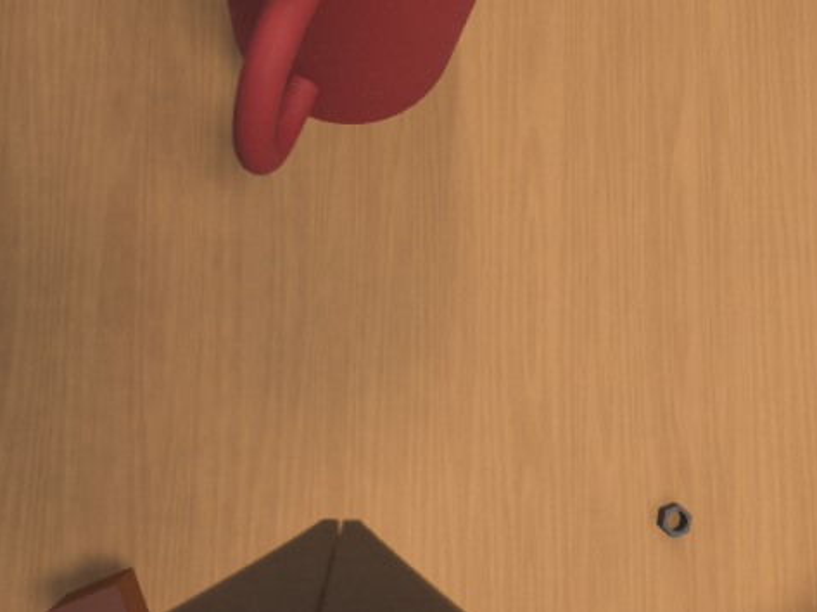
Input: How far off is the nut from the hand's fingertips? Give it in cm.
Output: 16.3 cm
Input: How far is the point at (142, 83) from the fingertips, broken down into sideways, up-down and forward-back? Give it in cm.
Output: 7.2 cm left; 9.5 cm up; 12.7 cm forward
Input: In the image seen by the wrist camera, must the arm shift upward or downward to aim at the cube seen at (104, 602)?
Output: Down
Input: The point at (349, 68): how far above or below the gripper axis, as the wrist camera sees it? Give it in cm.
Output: 9.3 cm up
